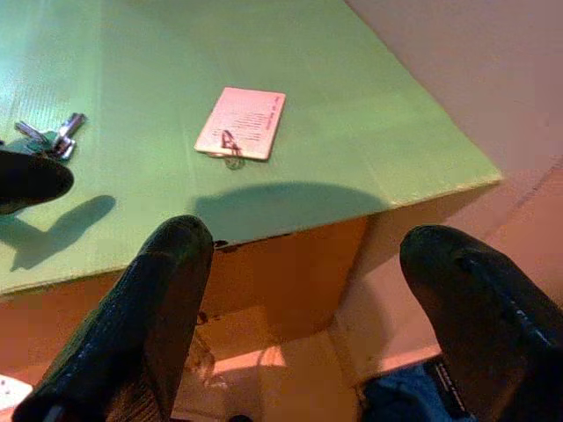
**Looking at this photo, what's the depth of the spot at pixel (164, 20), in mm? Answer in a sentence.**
The spot at pixel (164, 20) has a depth from the camera of 375 mm.

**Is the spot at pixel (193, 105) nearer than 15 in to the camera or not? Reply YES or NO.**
YES

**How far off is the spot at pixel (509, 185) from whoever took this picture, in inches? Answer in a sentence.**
The camera is separated from the spot at pixel (509, 185) by 9.9 in.

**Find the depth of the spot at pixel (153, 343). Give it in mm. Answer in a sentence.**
The distance between the lens and the spot at pixel (153, 343) is 60 mm.

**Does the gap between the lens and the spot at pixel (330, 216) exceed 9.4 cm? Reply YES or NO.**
YES

